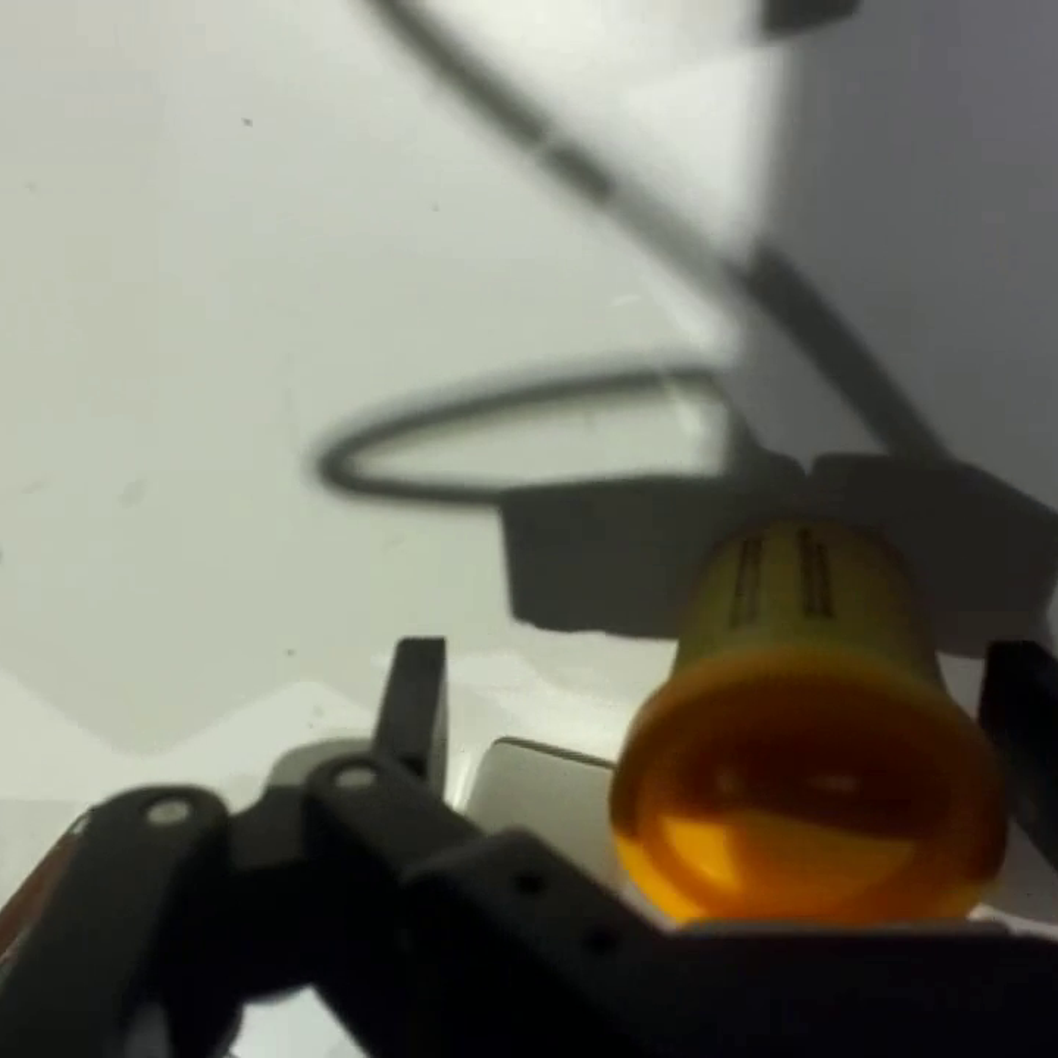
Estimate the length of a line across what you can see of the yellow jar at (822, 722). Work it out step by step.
Physical size ≈ 4.4 cm
Edges: (632, 722), (973, 722)
Apparent size = 973 − 632 = 341 px
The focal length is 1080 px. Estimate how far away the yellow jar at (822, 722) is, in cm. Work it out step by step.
Depth = focal length × physical size / apparent size = 1080 × 4.4 / 341 = 13.9 cm
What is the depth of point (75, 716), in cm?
24.8
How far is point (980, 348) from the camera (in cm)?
16.0
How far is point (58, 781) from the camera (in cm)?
26.1
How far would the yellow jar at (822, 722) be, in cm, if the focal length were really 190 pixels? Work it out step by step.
Depth = focal length × physical size / apparent size = 190 × 4.4 / 341 = 2.5 cm
